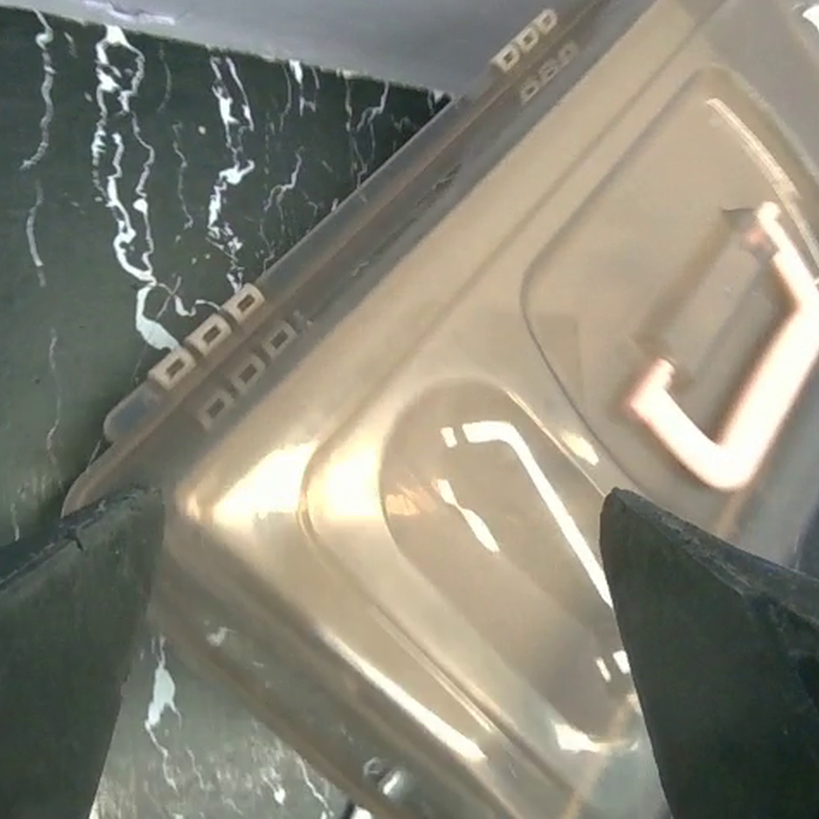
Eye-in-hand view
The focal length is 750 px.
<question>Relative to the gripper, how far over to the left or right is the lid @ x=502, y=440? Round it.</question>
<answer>Right: 4 centimetres.</answer>
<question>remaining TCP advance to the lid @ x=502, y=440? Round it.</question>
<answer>~6 centimetres.</answer>
